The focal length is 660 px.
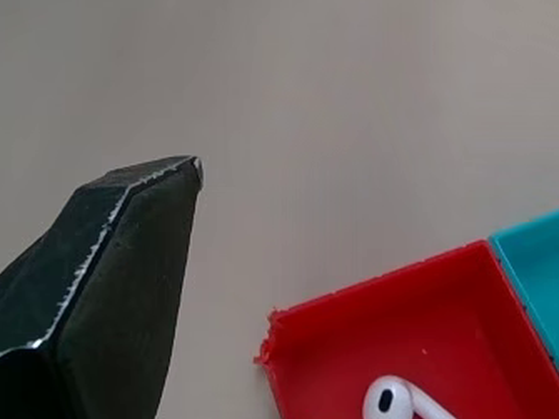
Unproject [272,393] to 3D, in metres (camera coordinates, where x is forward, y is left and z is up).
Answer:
(0.202, 0.001, -0.054)

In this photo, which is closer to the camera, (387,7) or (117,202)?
(117,202)

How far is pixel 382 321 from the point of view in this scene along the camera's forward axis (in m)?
0.212

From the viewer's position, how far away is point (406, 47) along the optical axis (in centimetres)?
27.7

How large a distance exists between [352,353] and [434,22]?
157 mm

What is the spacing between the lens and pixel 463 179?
0.247 meters

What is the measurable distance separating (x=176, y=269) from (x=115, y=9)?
8.51 inches

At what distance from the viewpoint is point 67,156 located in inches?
9.68

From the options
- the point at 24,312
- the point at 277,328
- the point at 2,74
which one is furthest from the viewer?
the point at 2,74

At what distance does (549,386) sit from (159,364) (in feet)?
0.458

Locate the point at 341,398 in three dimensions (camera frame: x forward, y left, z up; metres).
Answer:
(0.201, -0.019, -0.055)

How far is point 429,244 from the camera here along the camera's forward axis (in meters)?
0.231

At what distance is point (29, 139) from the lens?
0.816 feet

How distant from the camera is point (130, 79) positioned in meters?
0.263

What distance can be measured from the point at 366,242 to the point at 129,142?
0.311 ft

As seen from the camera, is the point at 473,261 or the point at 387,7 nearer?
the point at 473,261

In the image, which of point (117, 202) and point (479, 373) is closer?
point (117, 202)

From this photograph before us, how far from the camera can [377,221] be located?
23.5 cm

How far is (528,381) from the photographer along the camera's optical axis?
7.62 inches

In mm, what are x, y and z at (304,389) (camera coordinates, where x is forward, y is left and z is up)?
(202, -8, -53)

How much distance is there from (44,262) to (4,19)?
239 millimetres

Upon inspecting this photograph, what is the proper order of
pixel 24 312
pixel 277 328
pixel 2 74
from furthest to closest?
pixel 2 74, pixel 277 328, pixel 24 312

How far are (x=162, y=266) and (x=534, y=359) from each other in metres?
0.141
